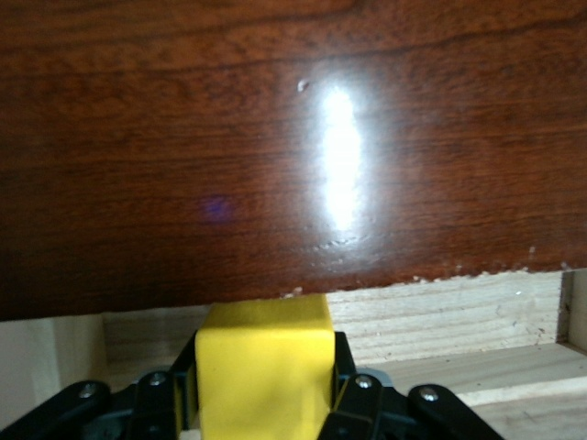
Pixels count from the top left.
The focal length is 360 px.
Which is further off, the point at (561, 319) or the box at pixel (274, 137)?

The more distant is the point at (561, 319).

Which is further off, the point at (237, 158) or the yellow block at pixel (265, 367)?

The more distant is the yellow block at pixel (265, 367).

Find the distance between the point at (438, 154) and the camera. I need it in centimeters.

About 12.1cm.

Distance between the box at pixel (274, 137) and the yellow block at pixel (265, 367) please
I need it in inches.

It's about 3.2in.

